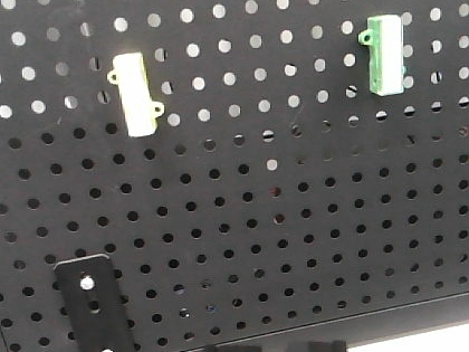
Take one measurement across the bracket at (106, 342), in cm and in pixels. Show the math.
Physical size ≈ 3.0 cm
Endpoints: (79, 349), (132, 336)
Apparent size = √((132 - 79)² + (349 - 336)²) = 55 px
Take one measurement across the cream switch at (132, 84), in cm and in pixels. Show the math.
Physical size ≈ 3.9 cm
Endpoints: (121, 55), (151, 134)
Apparent size = √((151 - 121)² + (134 - 55)²) = 85 px
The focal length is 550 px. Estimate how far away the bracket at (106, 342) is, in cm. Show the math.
Depth = focal length · physical size / apparent size = 550 · 3.0 / 55 = 30.0 cm
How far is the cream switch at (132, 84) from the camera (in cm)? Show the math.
Depth = focal length · physical size / apparent size = 550 · 3.9 / 85 = 25.2 cm
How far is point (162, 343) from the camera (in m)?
0.331
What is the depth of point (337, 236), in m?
0.324
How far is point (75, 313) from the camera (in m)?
0.309
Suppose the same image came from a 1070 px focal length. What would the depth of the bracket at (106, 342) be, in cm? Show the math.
Depth = focal length · physical size / apparent size = 1070 · 3.0 / 55 = 58.4 cm
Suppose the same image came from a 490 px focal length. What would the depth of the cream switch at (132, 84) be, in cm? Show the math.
Depth = focal length · physical size / apparent size = 490 · 3.9 / 85 = 22.5 cm
